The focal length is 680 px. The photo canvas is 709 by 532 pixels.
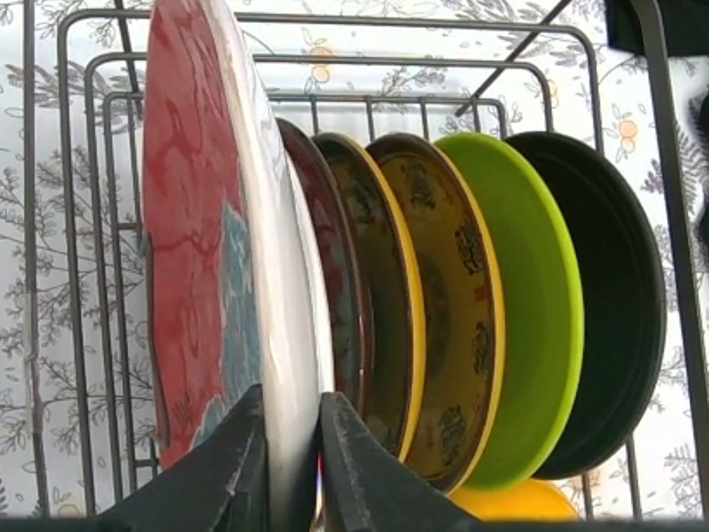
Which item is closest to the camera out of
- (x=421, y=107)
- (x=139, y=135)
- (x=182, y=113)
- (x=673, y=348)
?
(x=182, y=113)

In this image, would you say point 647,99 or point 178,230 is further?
point 647,99

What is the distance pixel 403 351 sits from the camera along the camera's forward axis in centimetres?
21.5

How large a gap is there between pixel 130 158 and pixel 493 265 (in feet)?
0.65

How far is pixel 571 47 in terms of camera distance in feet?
1.40

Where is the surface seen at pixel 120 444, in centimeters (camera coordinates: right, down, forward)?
(-11.2, 8.6, 31.3)

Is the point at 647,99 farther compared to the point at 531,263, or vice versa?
the point at 647,99

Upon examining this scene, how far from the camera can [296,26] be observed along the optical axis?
1.219 feet

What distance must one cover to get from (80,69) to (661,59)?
0.27 metres

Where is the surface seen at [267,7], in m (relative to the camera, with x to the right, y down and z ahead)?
(-0.047, -0.137, 0.368)

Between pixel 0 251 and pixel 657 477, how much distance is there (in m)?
0.38

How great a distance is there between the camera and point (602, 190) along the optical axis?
261 mm

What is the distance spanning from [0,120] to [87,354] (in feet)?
0.39

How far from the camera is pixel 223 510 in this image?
0.08 metres

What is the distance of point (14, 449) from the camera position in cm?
29.9

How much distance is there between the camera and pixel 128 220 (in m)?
0.33

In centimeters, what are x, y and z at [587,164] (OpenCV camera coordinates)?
(8.7, -3.8, 26.6)

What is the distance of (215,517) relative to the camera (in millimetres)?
74

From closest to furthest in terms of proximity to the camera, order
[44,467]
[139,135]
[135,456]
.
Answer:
1. [44,467]
2. [135,456]
3. [139,135]

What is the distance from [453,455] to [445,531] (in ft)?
0.53

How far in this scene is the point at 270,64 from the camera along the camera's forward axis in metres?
0.36

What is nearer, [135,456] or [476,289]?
[476,289]

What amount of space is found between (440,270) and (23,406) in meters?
0.20
